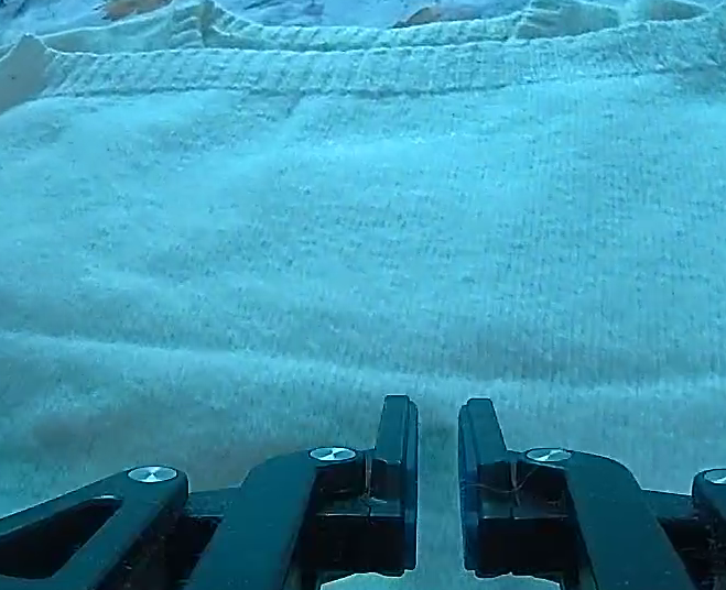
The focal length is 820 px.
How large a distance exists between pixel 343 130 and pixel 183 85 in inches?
3.42

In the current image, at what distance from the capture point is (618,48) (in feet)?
0.94

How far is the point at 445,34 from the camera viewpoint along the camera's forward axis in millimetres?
327

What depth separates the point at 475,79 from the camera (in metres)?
0.29

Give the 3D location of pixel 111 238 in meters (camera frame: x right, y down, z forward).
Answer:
(-0.082, -0.017, 0.260)

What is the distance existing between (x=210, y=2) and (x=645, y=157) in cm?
23.3

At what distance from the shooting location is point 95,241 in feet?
0.85

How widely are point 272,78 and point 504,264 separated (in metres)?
0.15

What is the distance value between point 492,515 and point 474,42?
0.26 metres

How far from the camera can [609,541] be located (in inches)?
2.96

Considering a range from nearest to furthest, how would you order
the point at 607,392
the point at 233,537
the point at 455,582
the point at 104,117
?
the point at 233,537 → the point at 455,582 → the point at 607,392 → the point at 104,117

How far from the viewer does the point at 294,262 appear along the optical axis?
9.27 inches

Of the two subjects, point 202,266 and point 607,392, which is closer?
point 607,392

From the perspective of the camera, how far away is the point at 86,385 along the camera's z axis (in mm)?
211

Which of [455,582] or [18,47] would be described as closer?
[455,582]

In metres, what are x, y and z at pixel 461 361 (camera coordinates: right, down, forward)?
(0.023, 0.016, 0.197)

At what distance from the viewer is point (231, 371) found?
0.677ft

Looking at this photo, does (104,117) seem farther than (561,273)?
Yes

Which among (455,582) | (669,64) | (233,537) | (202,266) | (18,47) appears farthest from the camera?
(18,47)

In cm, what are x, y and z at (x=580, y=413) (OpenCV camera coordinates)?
(4.8, 2.7, 17.9)

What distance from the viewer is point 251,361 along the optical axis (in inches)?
8.19

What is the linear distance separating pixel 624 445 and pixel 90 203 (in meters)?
0.20

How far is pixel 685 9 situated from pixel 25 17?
36.5 cm
